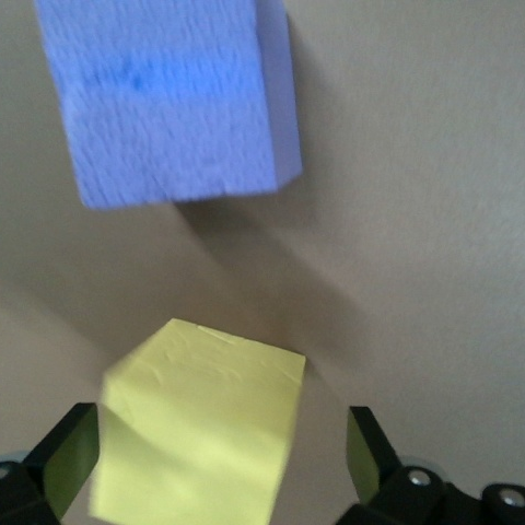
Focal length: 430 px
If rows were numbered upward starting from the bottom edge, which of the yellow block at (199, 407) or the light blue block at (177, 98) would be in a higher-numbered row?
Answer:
The light blue block
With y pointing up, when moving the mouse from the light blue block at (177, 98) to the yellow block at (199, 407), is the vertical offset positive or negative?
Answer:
Negative
